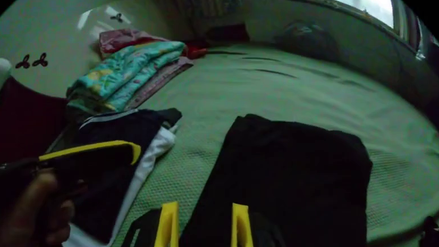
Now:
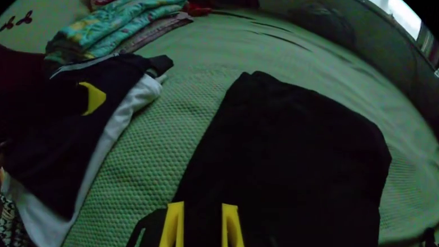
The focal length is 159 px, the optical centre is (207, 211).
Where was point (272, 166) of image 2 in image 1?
[263, 191]
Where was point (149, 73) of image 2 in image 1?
[164, 125]
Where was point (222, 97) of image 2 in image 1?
[222, 141]
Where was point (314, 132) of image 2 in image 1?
[297, 158]
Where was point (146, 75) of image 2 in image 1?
[162, 128]
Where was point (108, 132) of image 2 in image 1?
[137, 174]
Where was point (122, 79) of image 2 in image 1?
[144, 132]
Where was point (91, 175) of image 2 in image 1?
[126, 208]
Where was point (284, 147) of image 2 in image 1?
[272, 175]
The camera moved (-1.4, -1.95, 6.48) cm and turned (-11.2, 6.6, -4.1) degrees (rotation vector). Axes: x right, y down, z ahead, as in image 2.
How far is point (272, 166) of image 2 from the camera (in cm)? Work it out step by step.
In image 1: (263, 191)
Lens distortion: too large to triangulate
Estimated depth ~ 18.3 cm
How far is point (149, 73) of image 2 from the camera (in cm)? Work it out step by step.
In image 1: (164, 125)
Lens distortion: too large to triangulate
Estimated depth ~ 22.0 cm
